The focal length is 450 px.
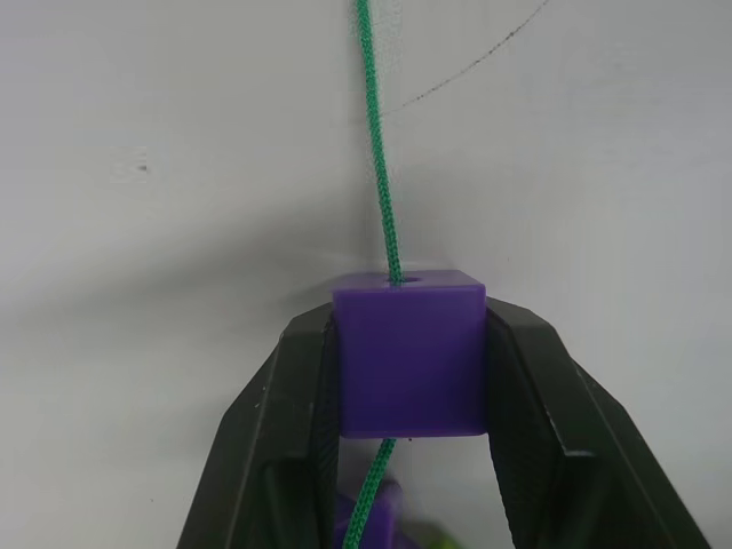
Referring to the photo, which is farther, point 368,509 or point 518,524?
point 368,509

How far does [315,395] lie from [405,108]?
0.069 m

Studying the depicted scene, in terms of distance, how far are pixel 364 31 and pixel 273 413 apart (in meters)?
0.081

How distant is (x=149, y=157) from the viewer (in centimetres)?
11.1

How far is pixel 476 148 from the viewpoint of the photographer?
0.339 feet

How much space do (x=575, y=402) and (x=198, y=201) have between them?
0.093 m

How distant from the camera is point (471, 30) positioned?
0.099 m

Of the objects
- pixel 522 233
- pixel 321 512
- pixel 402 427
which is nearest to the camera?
pixel 321 512

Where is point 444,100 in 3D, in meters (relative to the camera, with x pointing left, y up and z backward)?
(-0.018, 0.039, -0.102)

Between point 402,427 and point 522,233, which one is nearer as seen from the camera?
point 402,427

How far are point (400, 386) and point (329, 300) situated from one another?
0.035 m

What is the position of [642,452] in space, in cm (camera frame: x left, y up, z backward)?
(-3.7, -2.4, -6.0)

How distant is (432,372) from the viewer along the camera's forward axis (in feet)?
0.271

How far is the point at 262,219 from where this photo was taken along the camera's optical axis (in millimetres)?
110

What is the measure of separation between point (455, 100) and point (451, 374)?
0.061 m

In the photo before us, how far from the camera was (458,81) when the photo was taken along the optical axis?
0.332 feet

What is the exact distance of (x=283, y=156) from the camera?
0.348 ft

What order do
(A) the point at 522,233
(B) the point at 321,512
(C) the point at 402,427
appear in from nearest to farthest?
(B) the point at 321,512 → (C) the point at 402,427 → (A) the point at 522,233

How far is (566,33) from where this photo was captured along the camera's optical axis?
0.326 feet

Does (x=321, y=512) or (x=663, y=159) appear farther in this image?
(x=663, y=159)

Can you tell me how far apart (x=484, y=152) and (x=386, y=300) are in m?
0.046

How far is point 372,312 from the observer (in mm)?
82

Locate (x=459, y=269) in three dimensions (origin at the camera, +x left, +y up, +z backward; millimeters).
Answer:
(-22, 1, -108)
